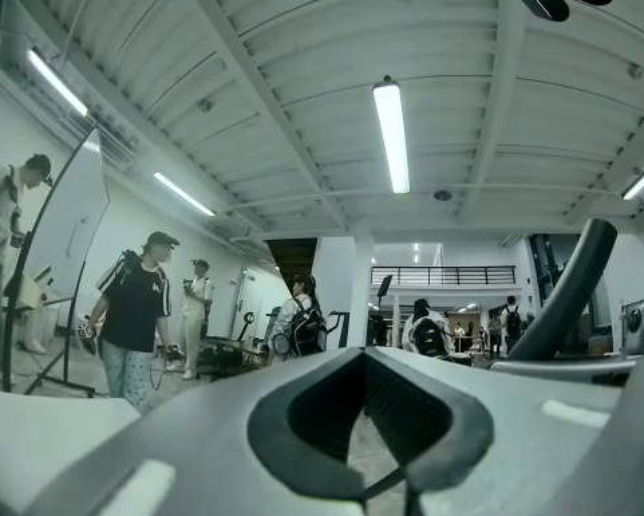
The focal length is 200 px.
### Based on this photo, what's the distance between the surface at (488, 99) and the surface at (257, 316) in m?
approximately 5.38 m

### Compute the depth of the surface at (488, 99) in camera coordinates. Measure in m.
approximately 1.00 m

### Which of the surface at (244, 264) and the surface at (230, 180) is at the front, depth-wise?
the surface at (230, 180)

### Give me the range from the camera to the surface at (319, 166). Measure in m.
approximately 2.32 m

### quick q: the surface at (269, 197) under 6.2 m from the cam?
yes

### How far would I have to move to get from the surface at (319, 166) to the surface at (244, 264) in a straight line in m?
approximately 3.25 m

### camera to the surface at (257, 316) distance pls
Measure in m.
approximately 4.73 m

